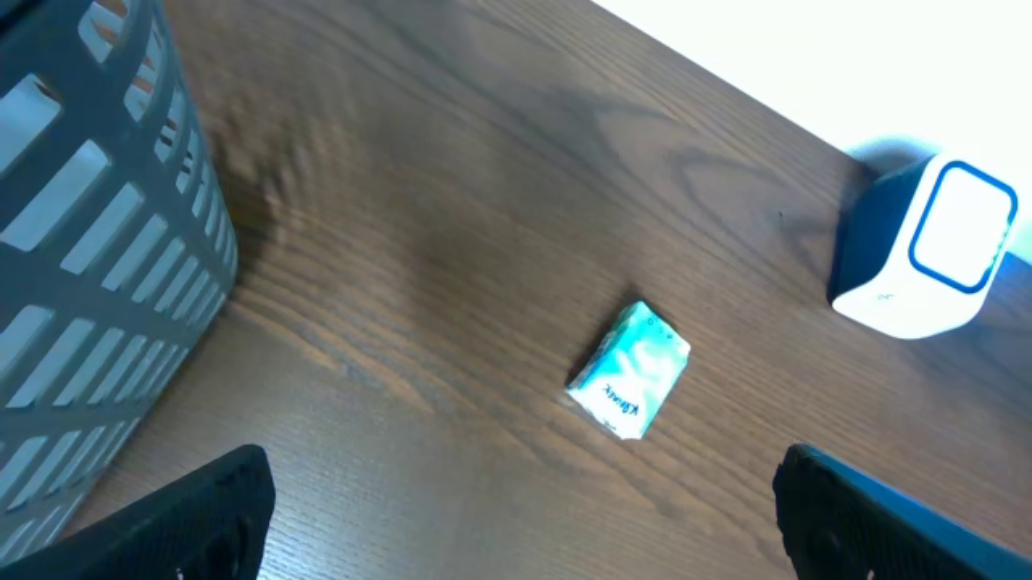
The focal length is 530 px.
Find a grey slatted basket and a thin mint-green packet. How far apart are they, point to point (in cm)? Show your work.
Grey slatted basket: at (116, 227), depth ≈ 18.4 cm
Thin mint-green packet: at (621, 385), depth ≈ 32.8 cm
Difference in the image plane ≈ 22.2 cm
Depth difference = 32.8 - 18.4 = 14.4 cm
Total distance = sqrt(difference in the image plane^2 + depth difference^2) = sqrt(22.2^2 + 14.4^2) = 26.5 cm
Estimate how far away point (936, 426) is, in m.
0.424
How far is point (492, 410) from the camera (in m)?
0.334
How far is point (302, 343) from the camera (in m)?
0.314
